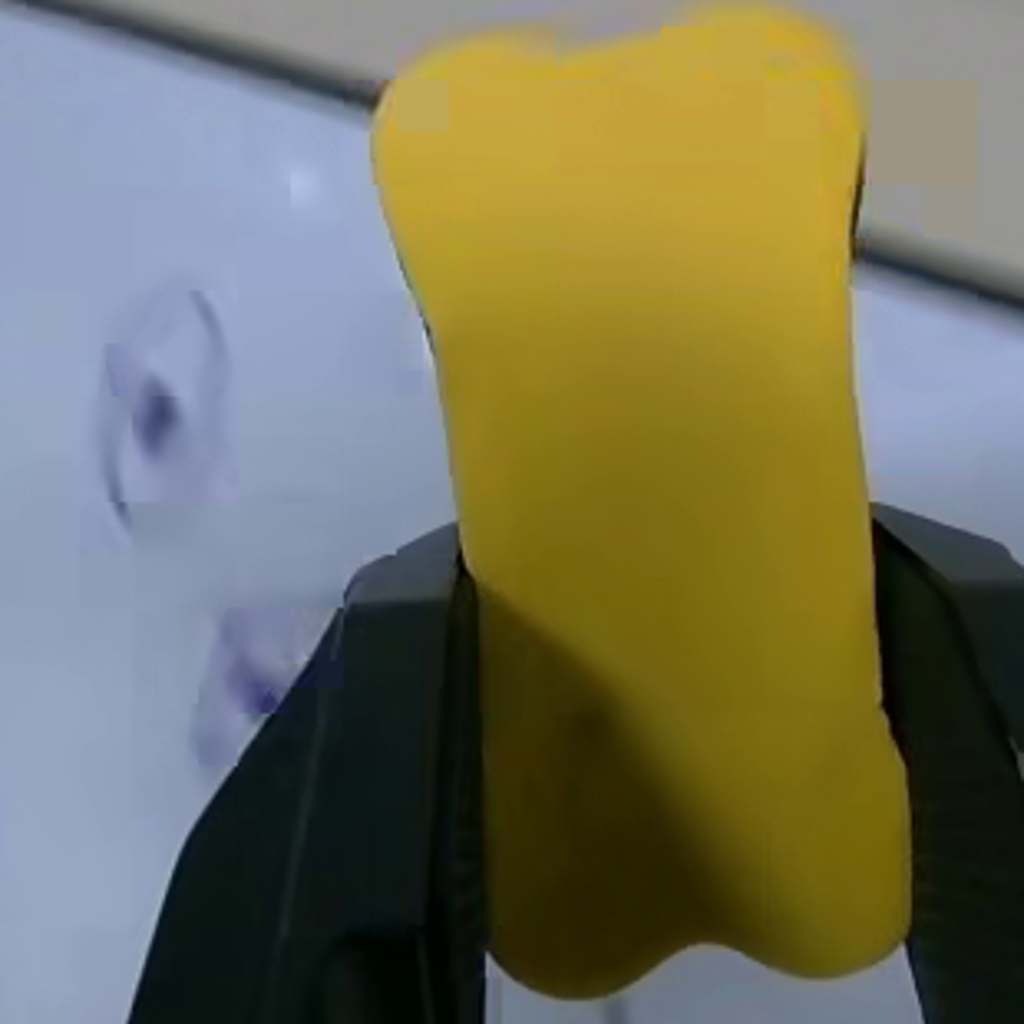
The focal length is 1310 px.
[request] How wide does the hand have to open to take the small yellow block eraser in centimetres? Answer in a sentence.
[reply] In reality, the small yellow block eraser is 2.6 centimetres wide.
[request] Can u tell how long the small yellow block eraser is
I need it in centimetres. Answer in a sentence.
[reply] The estimated length of the small yellow block eraser is 6.1 centimetres.
